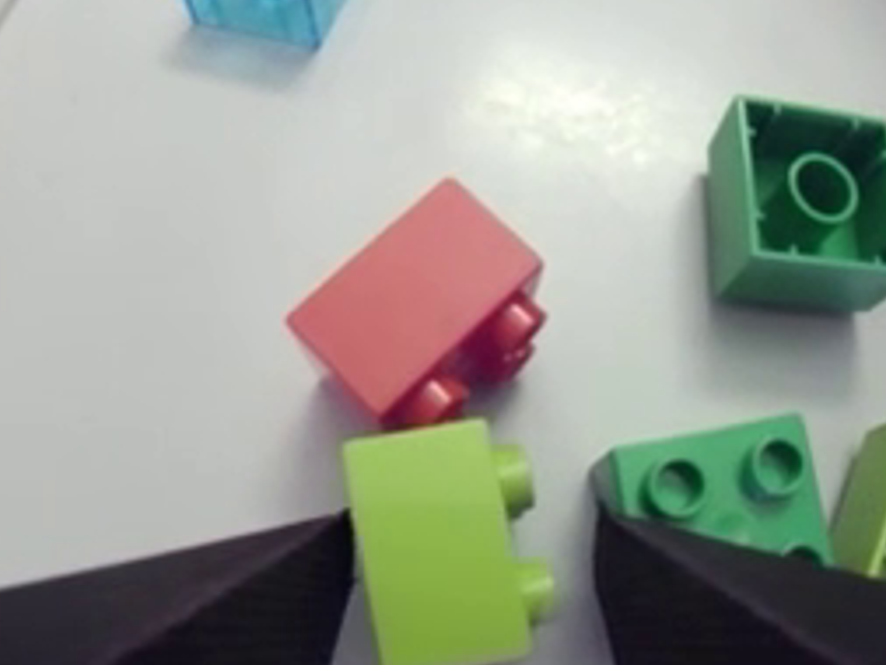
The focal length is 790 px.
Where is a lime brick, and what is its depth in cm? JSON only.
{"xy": [446, 558], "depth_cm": 9.5}
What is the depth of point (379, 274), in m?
0.107
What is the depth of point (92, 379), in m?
0.133
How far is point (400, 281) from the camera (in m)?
0.107
